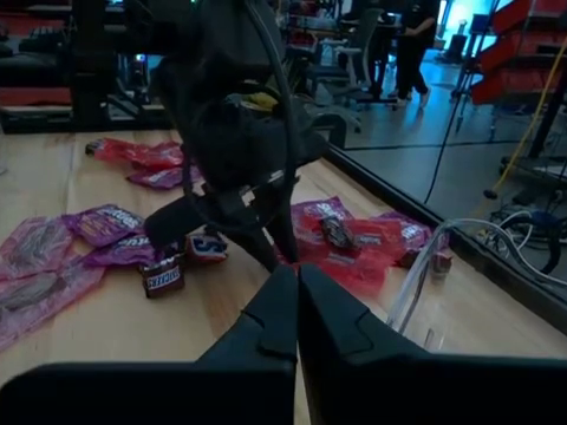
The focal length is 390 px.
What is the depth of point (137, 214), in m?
0.43
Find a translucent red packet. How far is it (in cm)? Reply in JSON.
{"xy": [31, 252], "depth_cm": 34.9}
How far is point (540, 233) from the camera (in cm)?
230.5
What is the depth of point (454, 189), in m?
2.90
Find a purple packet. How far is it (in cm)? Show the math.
Pixel: (105, 223)
Edges: (74, 233), (138, 217)
Size in pixels = √((138 − 74)² + (233 − 217)²) = 66 px
Actual size ≈ 6.3 cm
Depth = focal length × actual size / size in pixels = 390 × 6.3 / 66 = 37.2 cm
